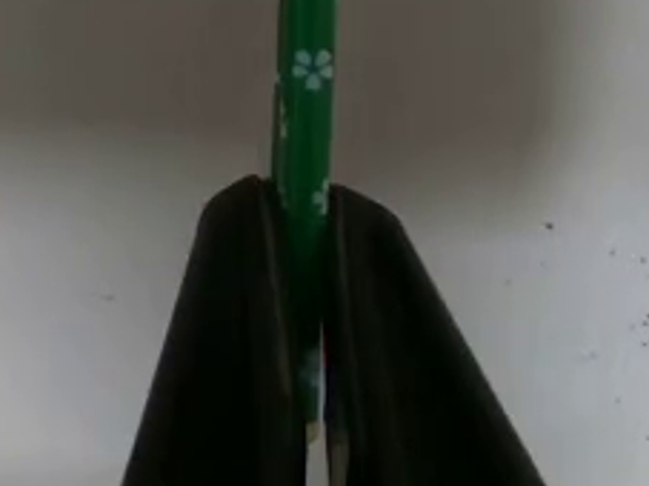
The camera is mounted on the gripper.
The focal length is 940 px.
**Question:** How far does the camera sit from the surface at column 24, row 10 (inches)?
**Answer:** about 5.4 in

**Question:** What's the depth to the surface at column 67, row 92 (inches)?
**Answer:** about 5.6 in

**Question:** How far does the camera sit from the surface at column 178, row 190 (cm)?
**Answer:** about 15.0 cm

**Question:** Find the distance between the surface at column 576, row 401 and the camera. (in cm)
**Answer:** about 17.0 cm

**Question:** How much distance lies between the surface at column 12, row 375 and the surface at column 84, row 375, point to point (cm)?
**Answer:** about 1.3 cm

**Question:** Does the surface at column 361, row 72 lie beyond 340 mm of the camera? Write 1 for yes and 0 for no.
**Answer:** 0

